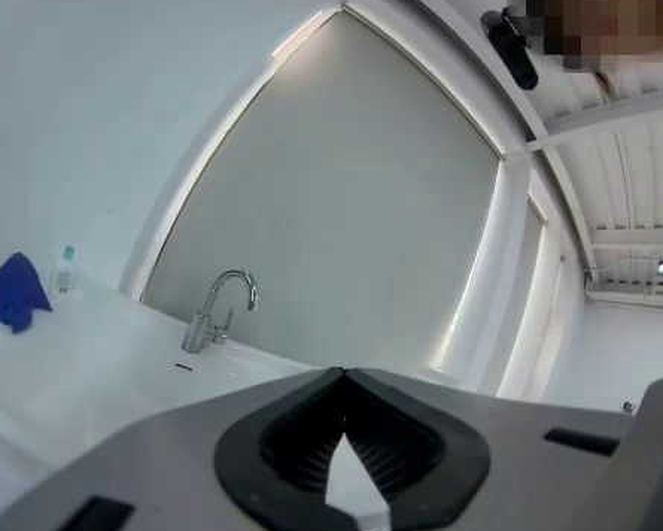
### Does the faucet seen at (195,331) fall at a range of less than 30 centimetres from the camera? Return a boolean.
false

### Depth of the spot at (452,369) from the viewer (centimeters)?
120.3

### From this vantage point, how far off is the spot at (426,333) (centimeters)?
120.4

### How far back from the lens is the spot at (502,88) (centimeters)?
110.9

### Report the depth value at the spot at (310,187). Use centimeters.
88.9

### What distance is there between the spot at (310,187) and the faucet seen at (195,331) (centimeters)?
66.6

### Between the spot at (315,300) and the spot at (486,178), how much farther out is the latter (centimeters)?
44.9

### How far into the scene is the spot at (365,290), counting from the camera (centimeters)?
101.7

